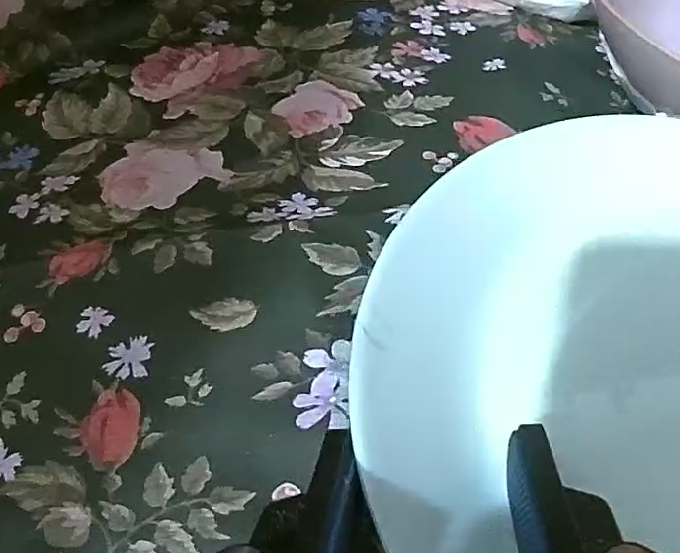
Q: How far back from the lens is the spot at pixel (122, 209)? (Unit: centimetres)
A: about 20.7 centimetres
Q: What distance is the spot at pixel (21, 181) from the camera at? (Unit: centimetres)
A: about 22.0 centimetres
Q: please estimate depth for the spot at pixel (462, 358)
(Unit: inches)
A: about 5.4 inches
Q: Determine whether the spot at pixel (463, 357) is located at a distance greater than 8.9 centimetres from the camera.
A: yes
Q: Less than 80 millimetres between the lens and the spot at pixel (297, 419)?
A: no
